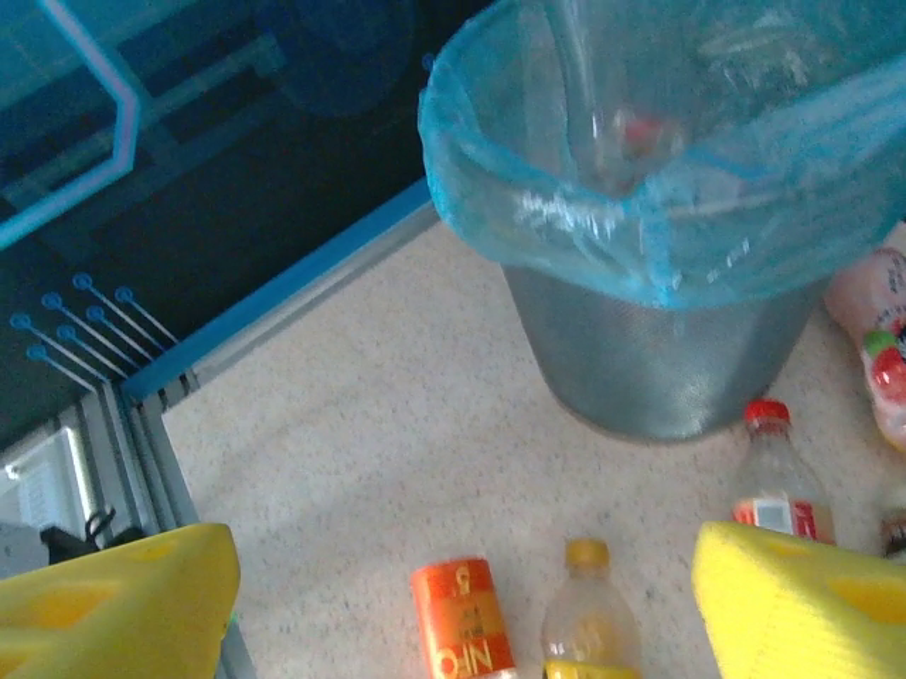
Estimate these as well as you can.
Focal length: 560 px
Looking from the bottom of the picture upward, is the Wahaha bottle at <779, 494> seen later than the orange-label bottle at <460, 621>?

yes

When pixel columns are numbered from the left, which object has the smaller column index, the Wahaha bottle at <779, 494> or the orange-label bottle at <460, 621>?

the orange-label bottle

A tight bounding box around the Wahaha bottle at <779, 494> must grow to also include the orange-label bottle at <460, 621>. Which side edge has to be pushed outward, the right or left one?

left

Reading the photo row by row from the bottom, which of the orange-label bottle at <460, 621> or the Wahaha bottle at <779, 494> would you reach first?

the orange-label bottle

